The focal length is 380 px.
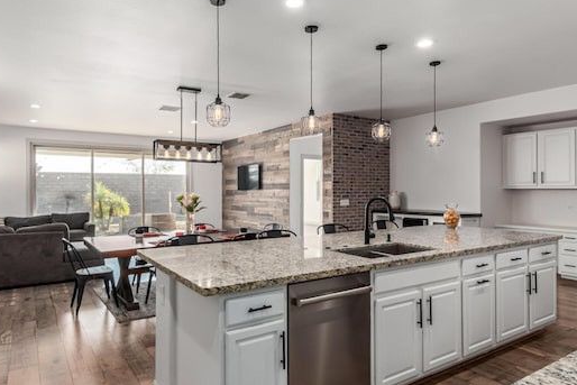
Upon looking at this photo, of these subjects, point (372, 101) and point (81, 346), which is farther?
point (372, 101)

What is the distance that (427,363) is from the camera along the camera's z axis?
2.58 metres

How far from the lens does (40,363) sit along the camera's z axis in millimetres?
2868

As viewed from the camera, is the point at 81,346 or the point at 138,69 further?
the point at 138,69

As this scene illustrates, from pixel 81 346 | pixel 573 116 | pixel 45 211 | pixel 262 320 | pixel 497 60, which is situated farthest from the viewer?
pixel 45 211

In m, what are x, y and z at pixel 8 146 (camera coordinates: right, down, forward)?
(-5.64, -0.93, 7.49)

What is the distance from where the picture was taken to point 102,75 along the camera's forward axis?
4326 millimetres

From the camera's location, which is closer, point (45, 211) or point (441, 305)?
point (441, 305)

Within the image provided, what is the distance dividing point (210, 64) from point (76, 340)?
9.66 feet

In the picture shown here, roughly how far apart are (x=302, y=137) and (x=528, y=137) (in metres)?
3.64

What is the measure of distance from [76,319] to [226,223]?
20.4 feet

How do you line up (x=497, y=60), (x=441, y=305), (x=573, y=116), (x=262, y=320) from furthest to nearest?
(x=573, y=116)
(x=497, y=60)
(x=441, y=305)
(x=262, y=320)

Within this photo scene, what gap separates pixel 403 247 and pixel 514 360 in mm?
1194

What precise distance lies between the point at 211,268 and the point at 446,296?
5.40ft

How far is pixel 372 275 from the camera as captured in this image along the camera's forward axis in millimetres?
2276

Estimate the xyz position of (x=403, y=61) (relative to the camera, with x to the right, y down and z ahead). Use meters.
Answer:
(1.19, -1.36, 4.05)

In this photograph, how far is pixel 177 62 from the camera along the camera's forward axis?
391 cm

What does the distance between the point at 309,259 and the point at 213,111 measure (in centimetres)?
167

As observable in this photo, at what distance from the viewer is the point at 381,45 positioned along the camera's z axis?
11.8 ft

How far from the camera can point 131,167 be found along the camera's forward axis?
29.0ft

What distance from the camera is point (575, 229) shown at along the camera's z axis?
18.8ft

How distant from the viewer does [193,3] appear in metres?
2.71

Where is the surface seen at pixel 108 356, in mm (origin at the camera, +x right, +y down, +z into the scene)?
(-1455, 1322, 3022)
